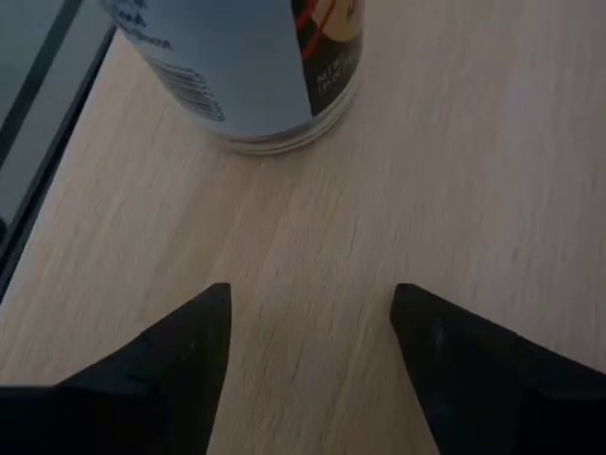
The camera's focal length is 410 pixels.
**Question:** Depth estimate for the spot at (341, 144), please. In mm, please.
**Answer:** It's 122 mm away.

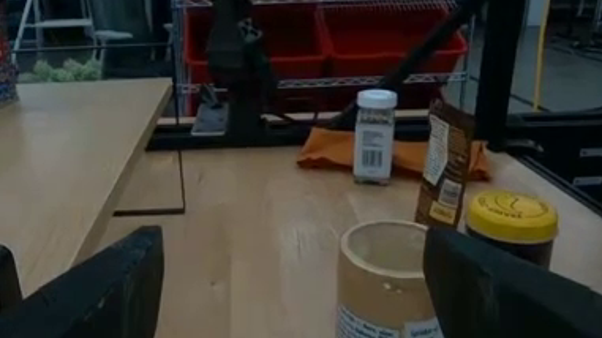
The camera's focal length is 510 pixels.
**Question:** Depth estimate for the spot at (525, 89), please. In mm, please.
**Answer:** It's 3900 mm away.

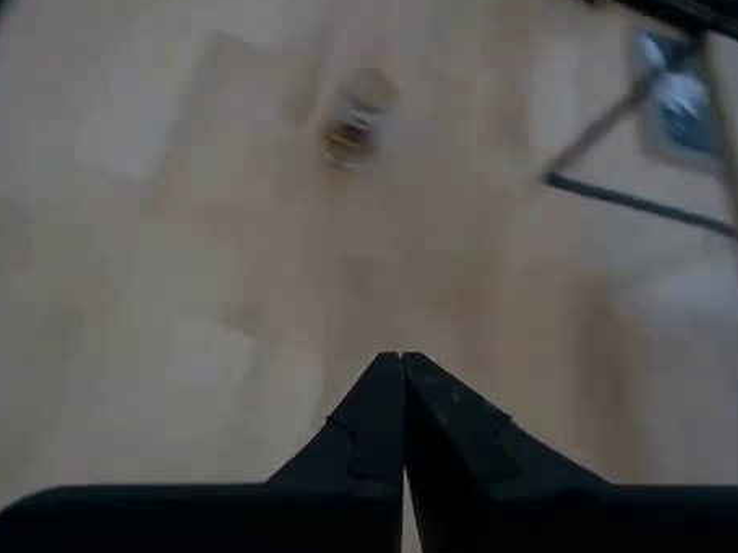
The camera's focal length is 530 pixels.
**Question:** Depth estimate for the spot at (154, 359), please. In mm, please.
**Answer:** It's 277 mm away.

